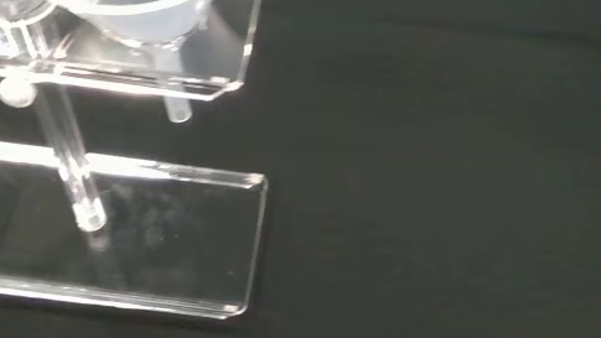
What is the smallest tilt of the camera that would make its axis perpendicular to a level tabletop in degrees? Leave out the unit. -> 36
